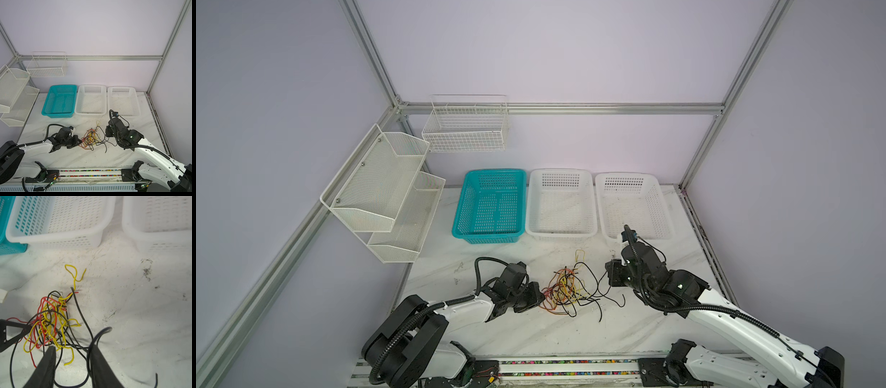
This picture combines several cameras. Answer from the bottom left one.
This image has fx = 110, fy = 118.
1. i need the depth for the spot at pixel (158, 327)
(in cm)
~24 cm
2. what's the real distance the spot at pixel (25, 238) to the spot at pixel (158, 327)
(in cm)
~32 cm
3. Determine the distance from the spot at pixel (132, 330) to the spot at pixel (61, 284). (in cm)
~20 cm
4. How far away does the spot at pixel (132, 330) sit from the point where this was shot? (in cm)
~24 cm
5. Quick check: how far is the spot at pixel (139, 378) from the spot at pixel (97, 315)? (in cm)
~13 cm
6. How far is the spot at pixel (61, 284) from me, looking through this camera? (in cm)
~29 cm
